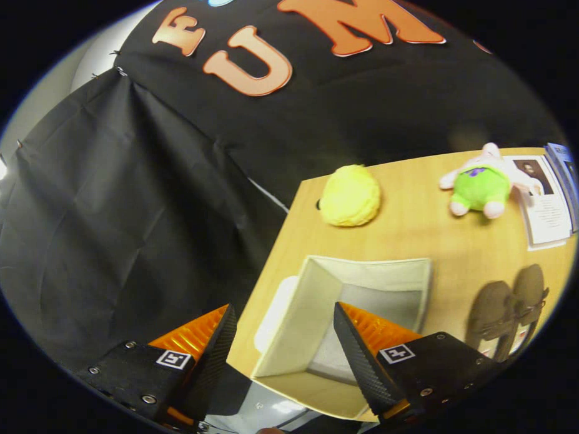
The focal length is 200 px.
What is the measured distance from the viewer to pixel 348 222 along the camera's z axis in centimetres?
44.9

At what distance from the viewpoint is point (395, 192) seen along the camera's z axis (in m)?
0.48

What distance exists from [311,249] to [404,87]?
0.58m

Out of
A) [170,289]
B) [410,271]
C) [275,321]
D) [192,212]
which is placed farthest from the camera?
[192,212]

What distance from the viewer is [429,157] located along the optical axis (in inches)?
18.39

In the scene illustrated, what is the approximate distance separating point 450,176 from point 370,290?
33.8 centimetres

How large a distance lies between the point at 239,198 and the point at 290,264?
0.47m

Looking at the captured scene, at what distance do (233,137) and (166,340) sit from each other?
0.87 meters

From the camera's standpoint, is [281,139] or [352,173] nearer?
[352,173]

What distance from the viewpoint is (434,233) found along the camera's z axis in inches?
13.63

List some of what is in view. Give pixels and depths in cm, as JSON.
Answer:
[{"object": "pale wooden worktop", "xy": [426, 233], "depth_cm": 35.8}]

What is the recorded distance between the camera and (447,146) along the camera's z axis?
1.451ft

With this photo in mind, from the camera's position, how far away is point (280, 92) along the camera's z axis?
1.781 ft

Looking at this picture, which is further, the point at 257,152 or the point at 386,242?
the point at 257,152

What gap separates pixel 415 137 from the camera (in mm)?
484

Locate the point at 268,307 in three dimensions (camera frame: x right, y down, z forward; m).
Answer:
(-0.054, 0.280, 0.501)

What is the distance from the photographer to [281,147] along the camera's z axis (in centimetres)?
77.4

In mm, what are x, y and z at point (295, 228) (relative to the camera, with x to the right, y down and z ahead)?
(18, 43, 645)
